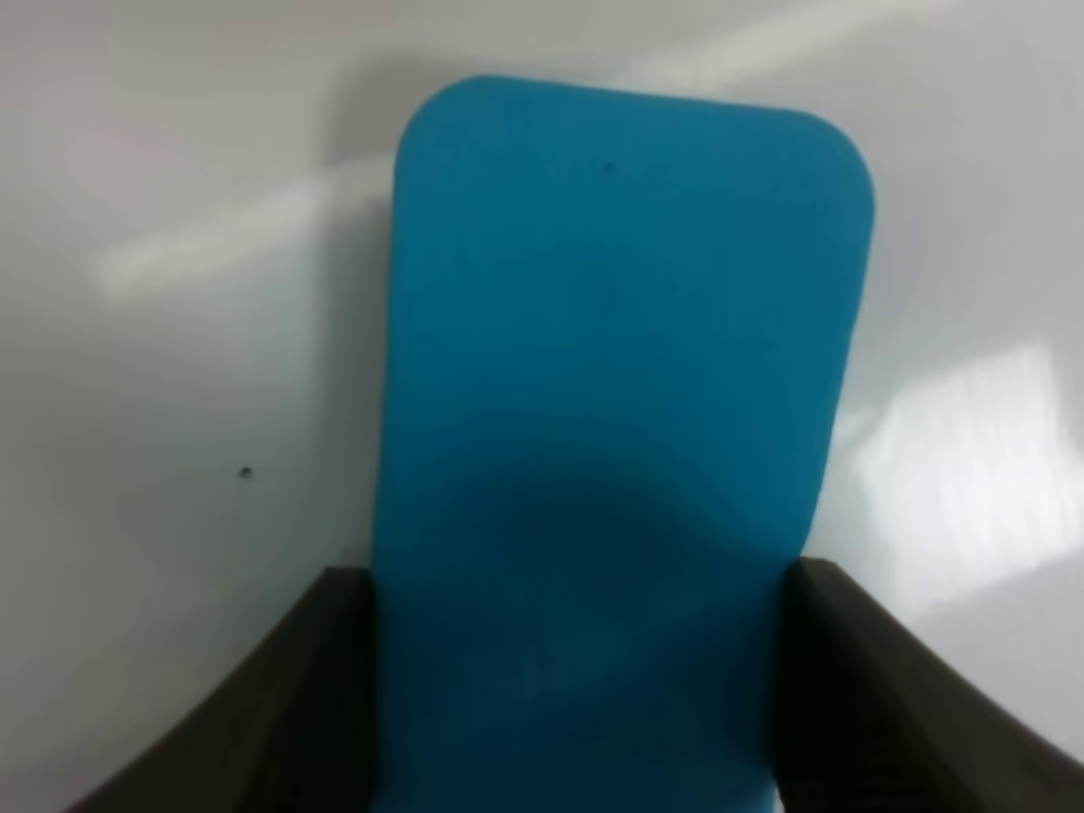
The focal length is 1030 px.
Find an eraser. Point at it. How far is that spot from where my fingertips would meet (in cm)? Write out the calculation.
Where the fingertips would meet: pixel (566, 664), depth ~ 12.0 cm
Eraser: pixel (619, 425), depth ~ 10.7 cm
Forward = object depth - fingertip depth = 10.7 - 12.0 = -1.3 cm
Right of the fingertips ~ 0.5 cm
Down from the fingertips ~ -2.8 cm
Total distance = sqrt(forward**2 + right**2 + down**2) = sqrt((-1.3)**2 + 0.5**2 + (-2.8)**2) = 3.1 cm
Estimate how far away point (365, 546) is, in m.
0.124
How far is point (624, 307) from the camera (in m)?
0.104
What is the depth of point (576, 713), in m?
0.114
